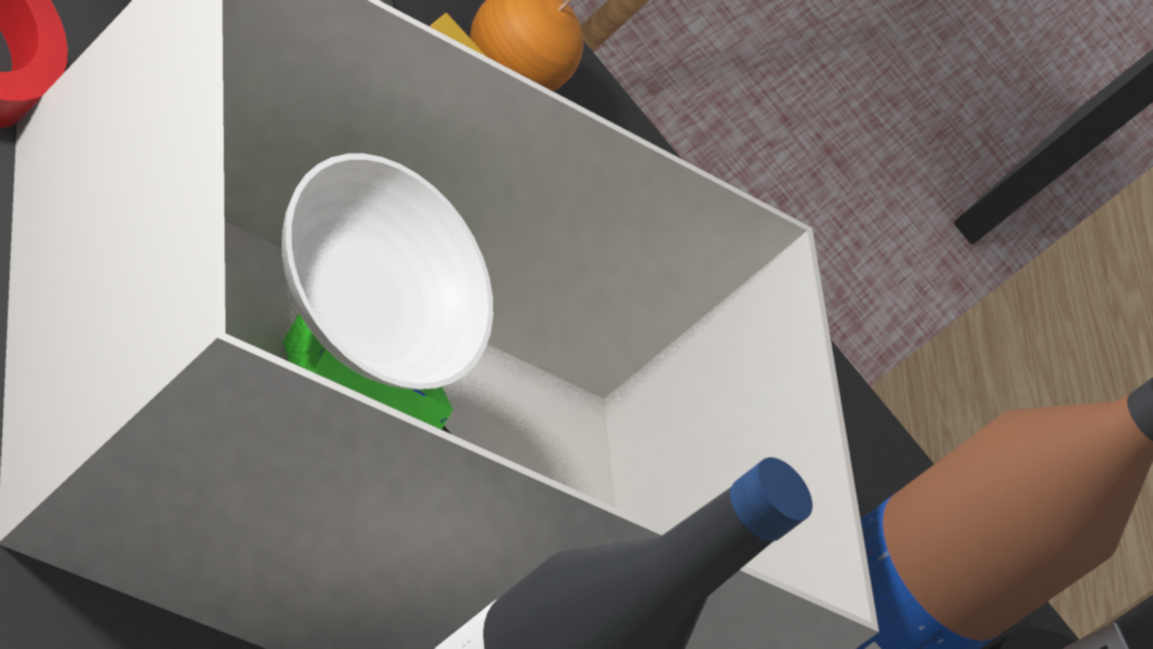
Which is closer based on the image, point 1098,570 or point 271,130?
point 271,130

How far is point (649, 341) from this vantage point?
1.807m

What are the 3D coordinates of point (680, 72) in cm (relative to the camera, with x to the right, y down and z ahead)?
(11.3, -27.3, 361.3)

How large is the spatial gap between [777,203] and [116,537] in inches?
85.15

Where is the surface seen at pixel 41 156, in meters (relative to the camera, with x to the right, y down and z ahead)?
(-0.258, -0.081, 1.609)

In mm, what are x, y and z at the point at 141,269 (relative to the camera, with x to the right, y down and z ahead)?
(-191, -24, 1470)

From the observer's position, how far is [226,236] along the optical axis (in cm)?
170.4

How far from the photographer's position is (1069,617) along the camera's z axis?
9.706ft

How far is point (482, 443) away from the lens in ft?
5.732

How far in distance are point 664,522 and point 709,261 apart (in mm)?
139

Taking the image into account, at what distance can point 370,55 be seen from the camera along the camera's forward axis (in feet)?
5.340

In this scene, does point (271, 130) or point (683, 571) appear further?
point (271, 130)

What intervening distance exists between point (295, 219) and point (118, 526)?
19.9cm

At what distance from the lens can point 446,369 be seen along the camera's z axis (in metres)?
1.619

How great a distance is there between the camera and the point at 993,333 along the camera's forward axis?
3.212 meters

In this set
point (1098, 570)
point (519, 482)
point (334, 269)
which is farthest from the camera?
point (1098, 570)

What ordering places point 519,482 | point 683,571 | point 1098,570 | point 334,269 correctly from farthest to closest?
point 1098,570 → point 334,269 → point 519,482 → point 683,571

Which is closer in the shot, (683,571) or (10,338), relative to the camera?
(683,571)

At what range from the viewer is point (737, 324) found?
69.57 inches

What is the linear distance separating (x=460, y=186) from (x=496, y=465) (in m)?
0.272

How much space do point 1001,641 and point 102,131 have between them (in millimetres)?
650

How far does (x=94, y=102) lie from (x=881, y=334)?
2.078 metres

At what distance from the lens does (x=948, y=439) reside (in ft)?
10.501
